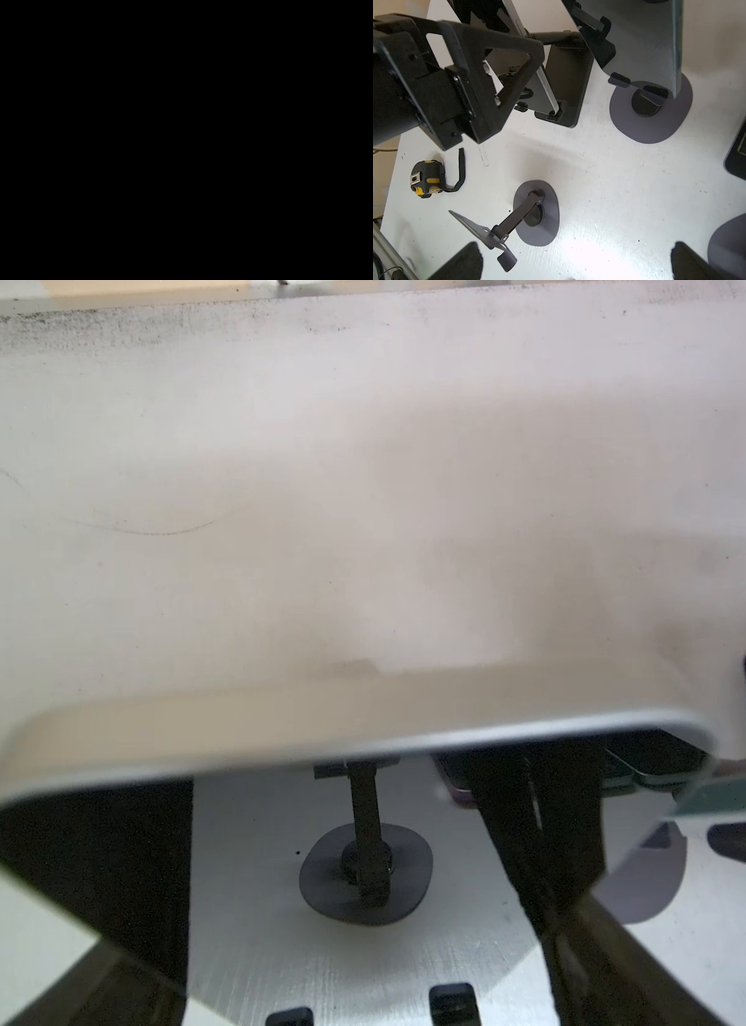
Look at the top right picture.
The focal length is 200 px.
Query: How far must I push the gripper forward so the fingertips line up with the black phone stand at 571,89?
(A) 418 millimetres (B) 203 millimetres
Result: (B)
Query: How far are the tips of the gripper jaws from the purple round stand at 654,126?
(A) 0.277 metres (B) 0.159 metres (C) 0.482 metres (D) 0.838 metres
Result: (B)
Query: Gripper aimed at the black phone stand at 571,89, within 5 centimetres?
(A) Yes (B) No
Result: (A)
